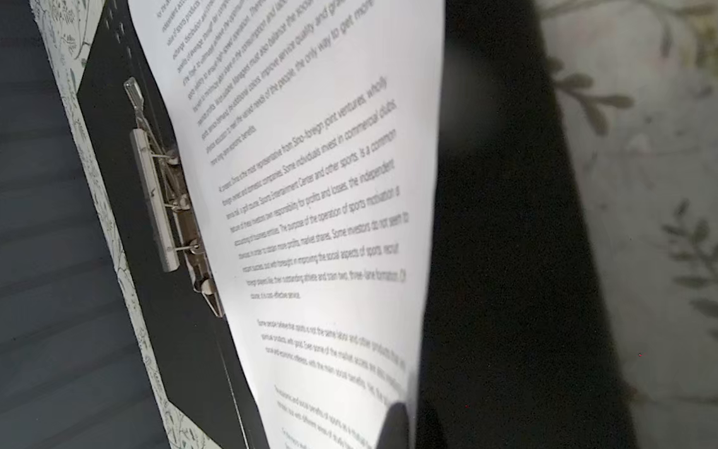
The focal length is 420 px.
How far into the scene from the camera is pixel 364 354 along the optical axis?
14.3 centimetres

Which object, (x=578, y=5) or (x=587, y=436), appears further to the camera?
(x=587, y=436)

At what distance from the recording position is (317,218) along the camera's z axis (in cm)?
14.3

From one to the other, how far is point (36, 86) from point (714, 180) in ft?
2.407

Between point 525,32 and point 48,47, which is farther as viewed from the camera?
point 48,47

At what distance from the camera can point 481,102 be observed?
0.088 m

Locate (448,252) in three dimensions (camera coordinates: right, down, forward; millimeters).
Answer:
(24, 7, 108)

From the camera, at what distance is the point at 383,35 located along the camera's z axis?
9.9 centimetres

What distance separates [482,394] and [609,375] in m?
0.037

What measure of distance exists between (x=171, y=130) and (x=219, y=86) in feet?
0.248

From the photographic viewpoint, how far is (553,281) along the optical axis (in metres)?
0.087

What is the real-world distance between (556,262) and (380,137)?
0.052m

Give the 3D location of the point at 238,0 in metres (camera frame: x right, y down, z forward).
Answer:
(-0.041, -0.073, 0.148)

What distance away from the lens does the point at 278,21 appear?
13.0 cm

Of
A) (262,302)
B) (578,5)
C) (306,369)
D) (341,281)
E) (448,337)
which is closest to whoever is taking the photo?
(578,5)

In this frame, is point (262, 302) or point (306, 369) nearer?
point (306, 369)

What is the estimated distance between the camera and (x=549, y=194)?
0.082 m

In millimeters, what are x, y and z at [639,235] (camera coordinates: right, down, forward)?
(51, 2, 71)

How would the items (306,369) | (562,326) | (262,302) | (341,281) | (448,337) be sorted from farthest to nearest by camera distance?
(262,302)
(306,369)
(341,281)
(448,337)
(562,326)

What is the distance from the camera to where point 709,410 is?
0.070m

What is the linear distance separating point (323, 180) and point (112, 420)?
0.586 metres

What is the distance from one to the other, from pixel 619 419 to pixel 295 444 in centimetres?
16.6

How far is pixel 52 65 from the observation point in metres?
0.553
